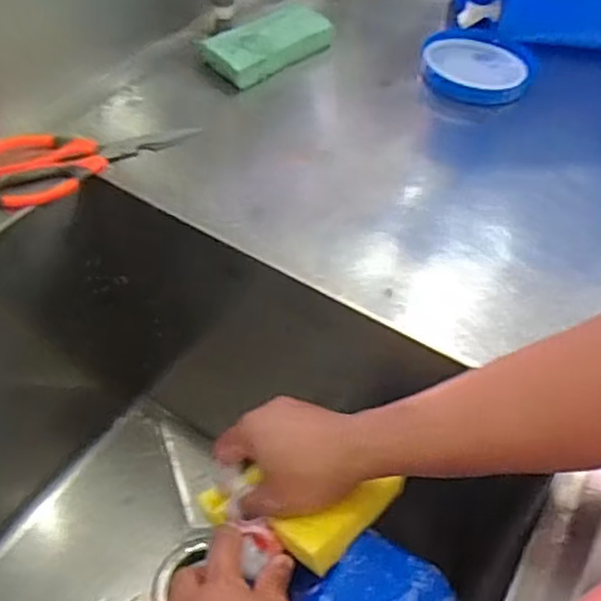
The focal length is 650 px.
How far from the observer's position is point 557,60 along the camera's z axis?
0.74 meters

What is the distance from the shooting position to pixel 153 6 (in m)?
0.72

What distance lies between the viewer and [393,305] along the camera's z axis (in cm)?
50.4

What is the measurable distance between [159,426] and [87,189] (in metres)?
0.36

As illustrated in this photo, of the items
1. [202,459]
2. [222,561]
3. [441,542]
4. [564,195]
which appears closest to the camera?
[222,561]

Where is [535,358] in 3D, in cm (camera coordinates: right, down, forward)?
(13.0, 3.2, 36.1)

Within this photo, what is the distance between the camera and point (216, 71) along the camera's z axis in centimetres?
70.1

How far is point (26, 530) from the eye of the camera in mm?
752

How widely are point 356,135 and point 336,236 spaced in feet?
0.52

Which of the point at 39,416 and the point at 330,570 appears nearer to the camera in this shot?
the point at 330,570

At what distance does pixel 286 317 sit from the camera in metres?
0.56

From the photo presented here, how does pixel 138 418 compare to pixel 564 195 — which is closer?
pixel 564 195

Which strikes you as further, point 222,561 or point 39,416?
point 39,416

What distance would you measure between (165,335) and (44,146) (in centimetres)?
22.4

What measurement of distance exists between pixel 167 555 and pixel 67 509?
13.3 cm

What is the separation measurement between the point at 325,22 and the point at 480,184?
0.27 metres

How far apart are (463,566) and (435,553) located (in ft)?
0.10

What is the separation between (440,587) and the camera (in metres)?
0.43

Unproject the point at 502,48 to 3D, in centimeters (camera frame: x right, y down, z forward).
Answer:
(23.3, -29.0, 75.4)

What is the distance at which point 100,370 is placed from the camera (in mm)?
866

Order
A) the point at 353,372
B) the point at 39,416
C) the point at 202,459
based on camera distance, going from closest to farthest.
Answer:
the point at 353,372 < the point at 202,459 < the point at 39,416

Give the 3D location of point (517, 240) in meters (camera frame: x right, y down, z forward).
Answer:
(0.189, -0.052, 0.569)

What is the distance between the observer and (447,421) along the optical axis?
376mm
